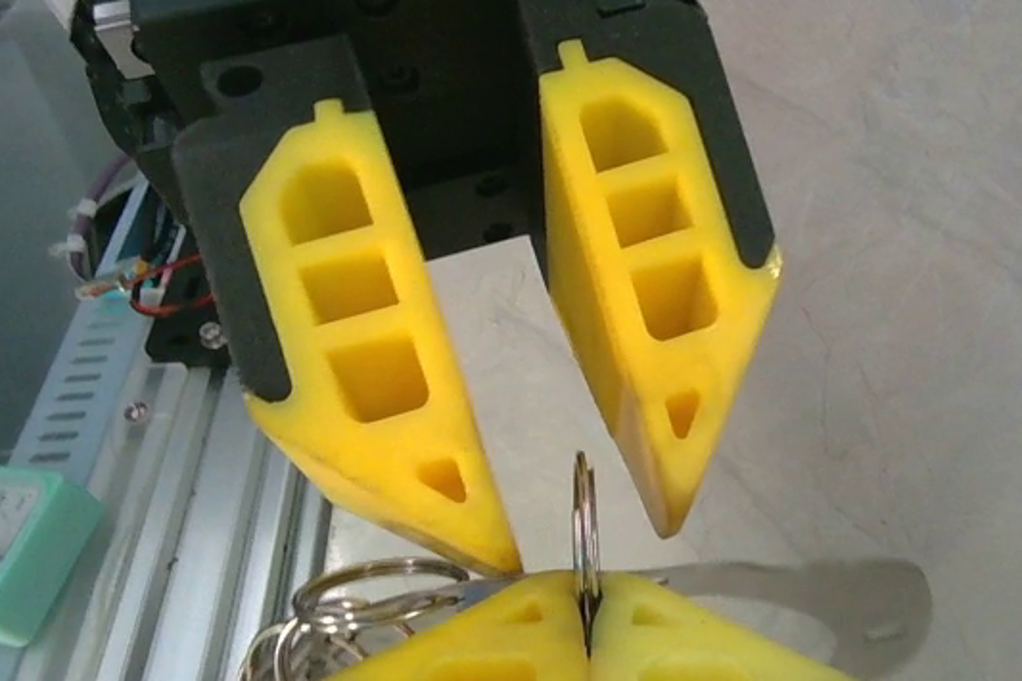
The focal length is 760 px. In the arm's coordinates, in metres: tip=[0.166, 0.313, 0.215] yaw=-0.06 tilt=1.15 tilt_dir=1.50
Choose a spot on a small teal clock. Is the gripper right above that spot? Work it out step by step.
Small teal clock: at (33, 522)
Going straight down, the gripper lands: below the picture
Offset right in the picture ≈ -0.208 m
Offset up in the picture ≈ 0.095 m
Picture right, in the arm's axes = (cos(yaw), sin(yaw)) = (cos(-0.06), sin(-0.06)) = (0.998, -0.060)
Picture up, in the arm's axes = (-sin(yaw), cos(yaw)) = (0.060, 0.998)
Move = offset right × picture right + offset up × picture up = -0.208 × (0.998, -0.060) + 0.095 × (0.060, 0.998) = (-0.202, 0.107) m
Target = tip + move = (0.166, 0.313) + (-0.202, 0.107) = (-0.036, 0.420) m
Distance to move = √((-0.202)² + 0.107²) = 0.229 m
Lined up (within 0.02 m)? 0.229 ≥ 0.02, so no
